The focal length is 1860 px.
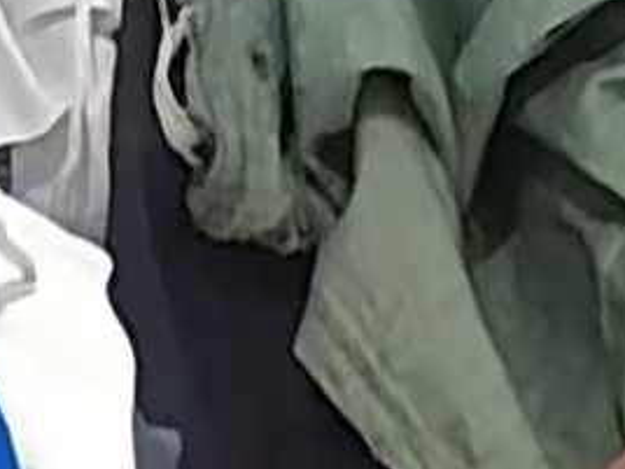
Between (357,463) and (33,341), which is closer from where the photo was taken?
(33,341)

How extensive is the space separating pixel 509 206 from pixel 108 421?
508mm

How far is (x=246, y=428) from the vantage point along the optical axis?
3.706ft

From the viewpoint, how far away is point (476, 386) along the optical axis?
1.11 meters

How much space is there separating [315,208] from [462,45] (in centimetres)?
14.1

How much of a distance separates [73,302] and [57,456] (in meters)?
0.07

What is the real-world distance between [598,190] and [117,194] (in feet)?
0.95

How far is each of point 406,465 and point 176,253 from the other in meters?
0.19

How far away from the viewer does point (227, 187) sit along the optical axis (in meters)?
1.14

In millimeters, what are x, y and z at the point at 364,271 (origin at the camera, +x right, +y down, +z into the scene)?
(30, 21, 1100)

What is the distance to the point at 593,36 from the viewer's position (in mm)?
1151

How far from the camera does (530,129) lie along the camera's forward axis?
1154mm

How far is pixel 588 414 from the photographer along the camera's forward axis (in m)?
1.19

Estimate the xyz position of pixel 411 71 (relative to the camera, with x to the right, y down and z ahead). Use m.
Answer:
(0.060, -0.100, 1.151)

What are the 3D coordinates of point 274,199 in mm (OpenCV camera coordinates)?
(-24, -21, 1152)

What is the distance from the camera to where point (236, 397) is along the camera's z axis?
1129mm

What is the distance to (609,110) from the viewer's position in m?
1.15

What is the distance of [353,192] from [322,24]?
12.1cm

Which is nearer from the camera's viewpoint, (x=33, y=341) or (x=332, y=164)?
(x=33, y=341)

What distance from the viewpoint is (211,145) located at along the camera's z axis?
1148 millimetres
